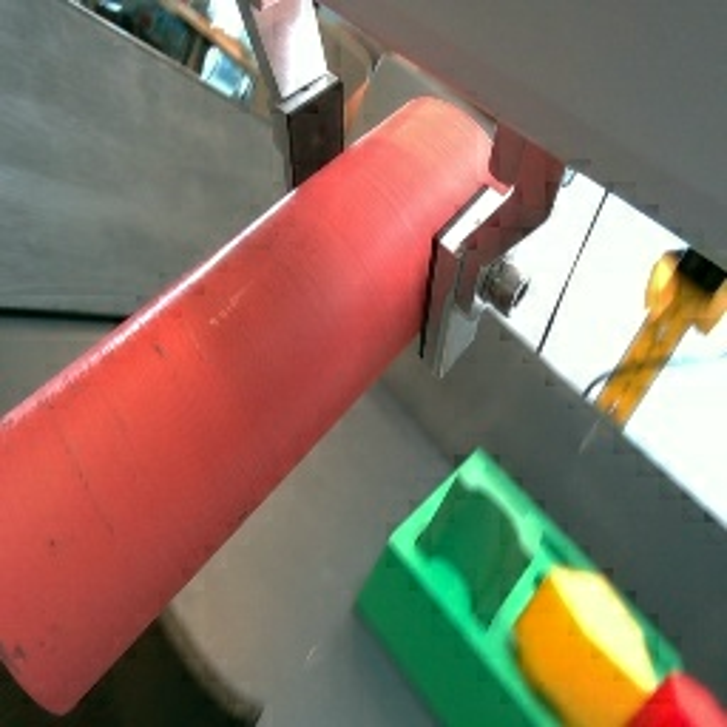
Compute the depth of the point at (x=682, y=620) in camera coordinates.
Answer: 17.0 in
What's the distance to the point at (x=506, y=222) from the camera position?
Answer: 4.1 in
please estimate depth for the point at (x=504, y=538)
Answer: 11.3 in
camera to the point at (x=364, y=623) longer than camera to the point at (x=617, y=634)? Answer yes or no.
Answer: yes
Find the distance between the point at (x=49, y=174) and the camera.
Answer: 13.3 in
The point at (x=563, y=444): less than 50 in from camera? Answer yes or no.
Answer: yes
